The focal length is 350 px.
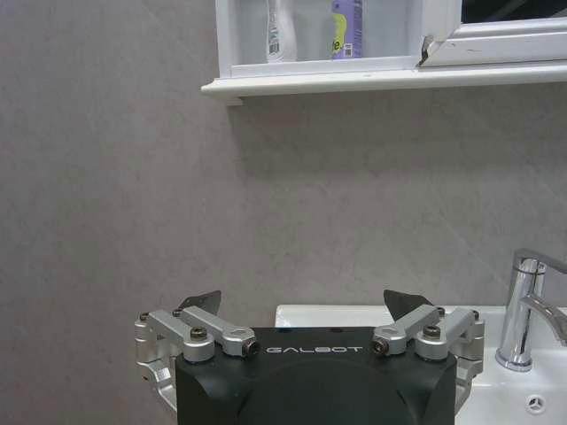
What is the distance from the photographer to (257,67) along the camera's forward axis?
491 mm

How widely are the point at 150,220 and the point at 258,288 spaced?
9.52 inches

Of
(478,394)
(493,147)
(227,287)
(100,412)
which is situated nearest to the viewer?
(478,394)

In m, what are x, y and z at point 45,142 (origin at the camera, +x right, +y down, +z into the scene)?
(-0.454, -0.142, 0.655)

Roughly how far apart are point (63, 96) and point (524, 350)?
35.55 inches

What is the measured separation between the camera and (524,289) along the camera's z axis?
52.0cm

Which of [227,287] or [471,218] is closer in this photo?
[471,218]

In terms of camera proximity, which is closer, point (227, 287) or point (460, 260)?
point (460, 260)

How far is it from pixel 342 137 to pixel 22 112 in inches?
23.50

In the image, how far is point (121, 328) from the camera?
2.333 feet

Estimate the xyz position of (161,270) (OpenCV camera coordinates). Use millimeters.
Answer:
(-240, 103, 677)

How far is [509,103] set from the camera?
0.56 meters

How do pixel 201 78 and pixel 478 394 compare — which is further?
pixel 201 78

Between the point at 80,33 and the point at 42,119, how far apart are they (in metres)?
0.17

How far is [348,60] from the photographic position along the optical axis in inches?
18.80

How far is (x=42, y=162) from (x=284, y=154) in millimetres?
469

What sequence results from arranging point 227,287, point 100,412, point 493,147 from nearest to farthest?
1. point 493,147
2. point 227,287
3. point 100,412

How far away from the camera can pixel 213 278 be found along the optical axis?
0.67 metres

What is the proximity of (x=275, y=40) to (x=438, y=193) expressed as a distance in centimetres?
36.3

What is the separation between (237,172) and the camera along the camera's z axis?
62.5 centimetres

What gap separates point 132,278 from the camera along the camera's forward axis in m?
0.69

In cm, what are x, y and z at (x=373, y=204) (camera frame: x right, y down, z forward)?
(15.4, -2.3, 60.9)

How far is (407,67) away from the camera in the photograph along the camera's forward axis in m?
0.47
